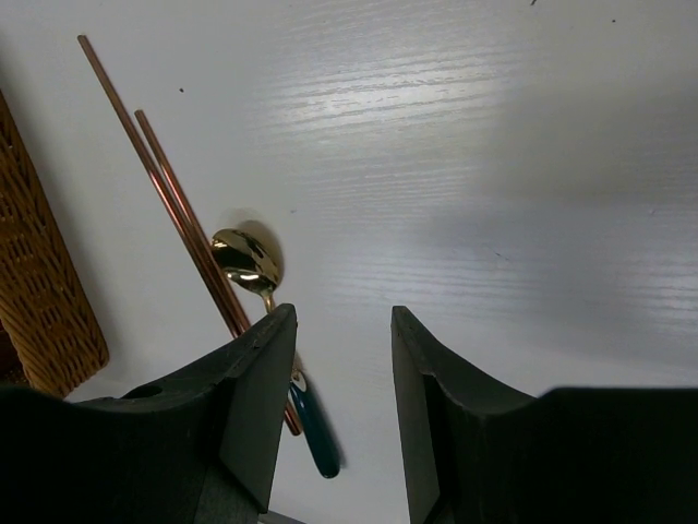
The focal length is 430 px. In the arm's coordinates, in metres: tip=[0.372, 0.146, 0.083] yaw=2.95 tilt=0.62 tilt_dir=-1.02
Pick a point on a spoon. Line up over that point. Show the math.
Spoon: pixel (248, 259)
Going straight down, the gripper lands at: (409, 246)
Gap right in the image ≈ -0.085 m
Gap up in the image ≈ -0.015 m
Image right, in the arm's axes = (cos(yaw), sin(yaw)) = (cos(2.95), sin(2.95)) = (-0.982, 0.190)
Image up, in the arm's axes = (-sin(yaw), cos(yaw)) = (-0.190, -0.982)
Move = gap right × image right + gap up × image up = -0.085 × (-0.982, 0.190) + (-0.015) × (-0.190, -0.982) = (0.086, -0.001) m
Target = tip + move = (0.372, 0.146) + (0.086, -0.001) = (0.458, 0.145) m
Distance to move = √(0.086² + (-0.001)²) = 0.086 m
Lined up to begin with (within 0.02 m)? 0.086 ≥ 0.02, so no
